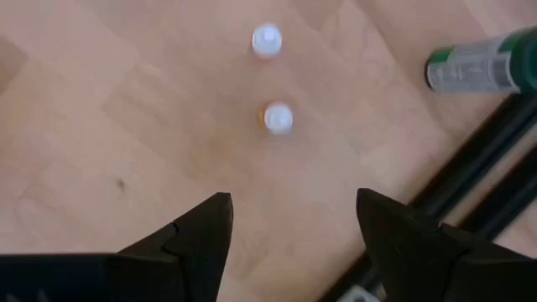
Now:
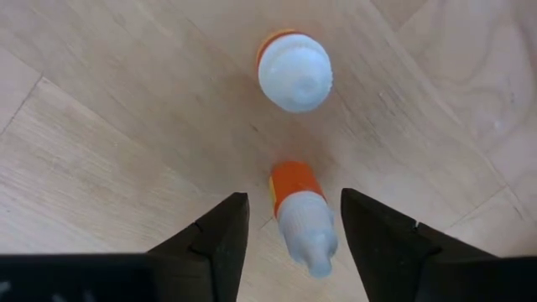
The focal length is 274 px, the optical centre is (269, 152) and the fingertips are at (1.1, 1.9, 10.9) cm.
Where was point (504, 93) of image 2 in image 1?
[380, 62]
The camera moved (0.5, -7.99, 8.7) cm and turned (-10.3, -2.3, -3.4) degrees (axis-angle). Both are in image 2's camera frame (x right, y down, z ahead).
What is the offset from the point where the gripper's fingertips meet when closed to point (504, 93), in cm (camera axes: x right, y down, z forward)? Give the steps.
In image 1: (380, 62)
Lens distortion: small
With the camera's turn undone = (380, 62) rotated by (10.3, 2.3, 3.4) degrees = (410, 9)
Parallax in x = 410 - 504 = -94 px
Pixels from centre = 410 - 269 = 141 px
Depth = (focal length * move right - pixels from centre * move ahead) / parallax = (274 * 0.5 - 141 * 8.7) / (-94) = (137 - 1226.7) / (-94) = -1089.7 / (-94) = 11.6 cm
Right of the camera: about 10.1 cm
Down from the camera: about -2.5 cm
From the fingertips = (right, down, depth) - fingertips = (10.1, -2.5, 11.6) - (1.1, 1.9, 10.9) = (9.0, -4.4, 0.7) cm
Between the fingers? no
